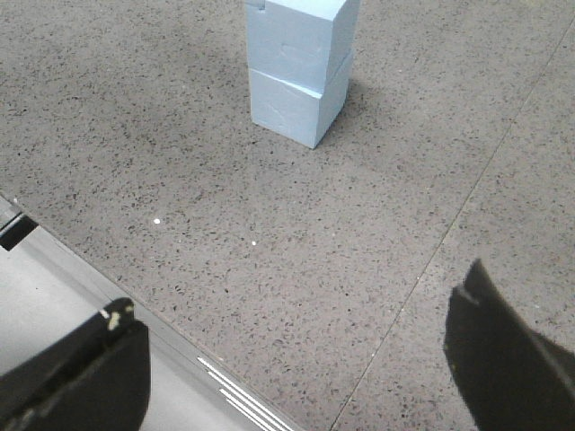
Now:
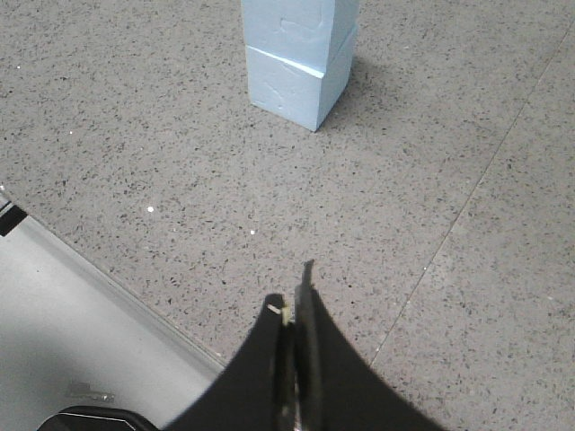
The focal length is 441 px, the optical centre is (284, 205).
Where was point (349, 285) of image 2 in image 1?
[346, 293]
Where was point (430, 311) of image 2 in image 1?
[423, 318]
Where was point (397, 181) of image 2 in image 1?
[391, 196]
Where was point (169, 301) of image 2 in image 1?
[174, 308]
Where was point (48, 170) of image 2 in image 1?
[60, 184]
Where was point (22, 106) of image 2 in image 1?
[36, 124]
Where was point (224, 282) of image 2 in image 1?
[226, 290]
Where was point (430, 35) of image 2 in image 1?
[422, 59]
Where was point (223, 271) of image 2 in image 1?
[225, 280]
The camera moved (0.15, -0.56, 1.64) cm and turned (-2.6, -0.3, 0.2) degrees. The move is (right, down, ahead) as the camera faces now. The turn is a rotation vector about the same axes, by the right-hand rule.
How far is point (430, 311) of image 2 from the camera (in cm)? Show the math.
In image 1: (423, 318)
Lens distortion: small
Corrected for the turn = (423, 318) rotated by (2.6, 0.3, -0.2) degrees = (424, 297)
Parallax in y = 297 - 311 = -14 px
Pixels from centre = 297 - 205 = 92 px
Depth = (focal length * move down - pixels from centre * move ahead) / parallax = (441 * (-0.56) - 92 * 1.64) / (-14) = (-246.96 - 150.88) / (-14) = -397.84 / (-14) = 28.4 cm
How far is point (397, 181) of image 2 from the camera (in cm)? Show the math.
In image 1: (391, 196)
Lens distortion: small
Corrected for the turn = (391, 196) rotated by (2.6, 0.3, -0.2) degrees = (394, 176)
Parallax in y = 176 - 181 = -5 px, too small to triangulate
Depth by eye ~ 32.4 cm
